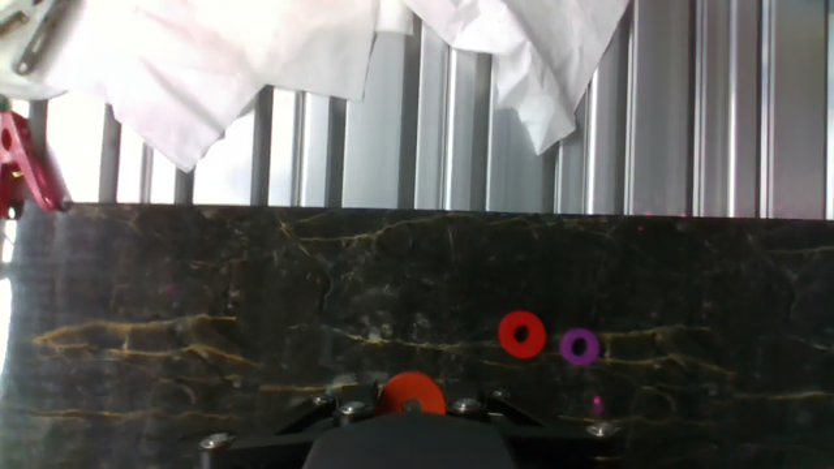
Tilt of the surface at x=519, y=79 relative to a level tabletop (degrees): 58°
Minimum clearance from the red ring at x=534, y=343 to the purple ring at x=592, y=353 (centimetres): 0.8 cm
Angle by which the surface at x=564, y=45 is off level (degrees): 6°
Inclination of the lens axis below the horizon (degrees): 85°
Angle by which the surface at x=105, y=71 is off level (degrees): 6°
